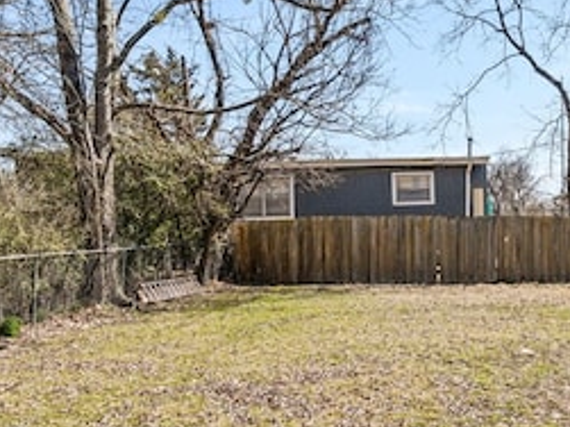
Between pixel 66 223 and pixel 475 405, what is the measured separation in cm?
946

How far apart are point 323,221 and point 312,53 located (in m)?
3.81

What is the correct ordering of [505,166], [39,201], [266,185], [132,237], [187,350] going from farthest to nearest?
1. [505,166]
2. [266,185]
3. [132,237]
4. [39,201]
5. [187,350]

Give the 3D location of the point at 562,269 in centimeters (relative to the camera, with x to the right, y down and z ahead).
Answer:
(609, 123, 1576)

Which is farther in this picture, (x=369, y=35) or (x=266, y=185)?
(x=266, y=185)

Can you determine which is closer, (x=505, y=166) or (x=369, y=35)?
(x=369, y=35)

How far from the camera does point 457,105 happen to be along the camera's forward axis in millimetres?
18751

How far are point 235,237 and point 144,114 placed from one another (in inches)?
145

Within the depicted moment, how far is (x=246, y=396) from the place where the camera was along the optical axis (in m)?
6.06

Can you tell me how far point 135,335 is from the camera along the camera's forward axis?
32.6 ft

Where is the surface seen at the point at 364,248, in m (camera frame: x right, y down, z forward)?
(1.80, 0.78, 16.52)

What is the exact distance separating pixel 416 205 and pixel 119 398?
1515 cm

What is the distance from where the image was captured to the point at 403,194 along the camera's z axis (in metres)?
20.6

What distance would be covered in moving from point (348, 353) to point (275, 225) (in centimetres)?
950

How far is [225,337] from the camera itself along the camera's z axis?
9.36 m

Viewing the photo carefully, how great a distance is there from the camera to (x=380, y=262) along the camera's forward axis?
16443 millimetres

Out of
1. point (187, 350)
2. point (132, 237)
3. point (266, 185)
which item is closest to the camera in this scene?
point (187, 350)

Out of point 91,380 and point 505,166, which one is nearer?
point 91,380

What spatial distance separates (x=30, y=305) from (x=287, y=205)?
37.2 feet

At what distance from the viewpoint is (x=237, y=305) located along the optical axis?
13081 millimetres

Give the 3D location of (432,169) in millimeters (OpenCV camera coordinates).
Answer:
(4096, -1216, 20350)

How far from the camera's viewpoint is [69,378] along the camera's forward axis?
7.19m

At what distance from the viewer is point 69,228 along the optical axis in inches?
518
